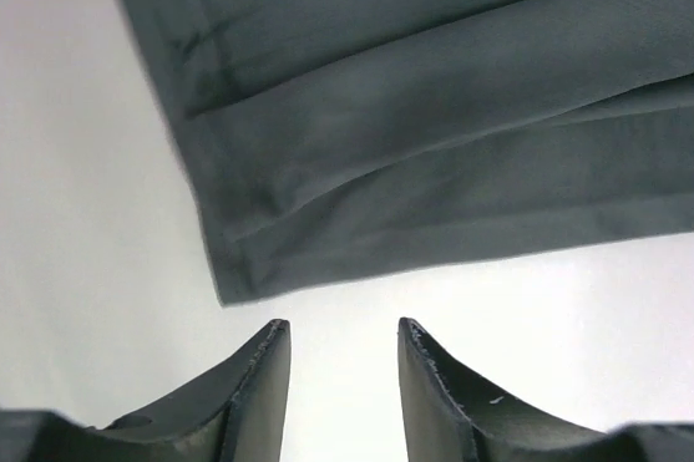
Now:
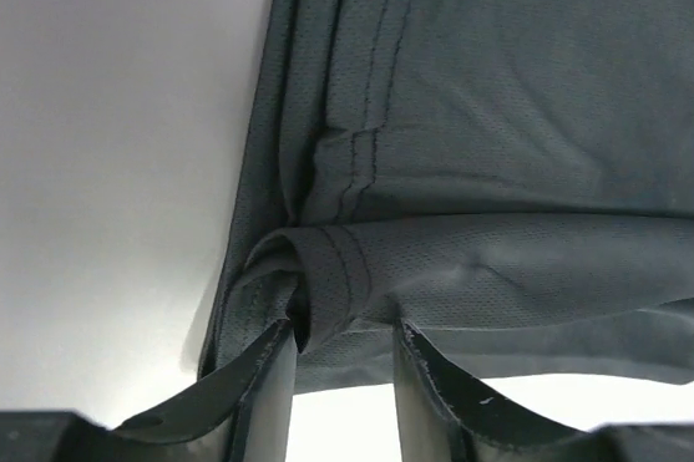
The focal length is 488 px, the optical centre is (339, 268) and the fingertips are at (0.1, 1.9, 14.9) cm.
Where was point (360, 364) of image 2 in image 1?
[347, 249]
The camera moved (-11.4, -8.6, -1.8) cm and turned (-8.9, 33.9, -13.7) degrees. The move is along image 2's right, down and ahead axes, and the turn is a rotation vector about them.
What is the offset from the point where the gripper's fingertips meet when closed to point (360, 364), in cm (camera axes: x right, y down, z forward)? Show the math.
Same point in image 1: (347, 249)
Lens distortion: small
Without the rotation = (347, 249) rotated by (8.9, -33.9, 13.7) degrees = (38, 122)
Shift in x = 38 - 360 = -322 px
Pixels from centre = 38 - 339 = -301 px
Depth = (focal length * move right - pixels from centre * move ahead) / shift = (488 * (-11.4) - (-301) * (-1.8)) / (-322) = (-5563.2 - 541.8) / (-322) = -6105 / (-322) = 19.0 cm
Right of the camera = (x - centre x) * depth / focal length = (360 - 339) * 19.0 / 488 = 0.8 cm
Down from the camera = (y - centre y) * depth / focal length = (364 - 268) * 19.0 / 488 = 3.7 cm
From the fingertips = (right, down, depth) - fingertips = (0.8, 3.7, 19.0) - (0.1, 1.9, 14.9) = (0.7, 1.8, 4.1) cm
Between the fingers? no
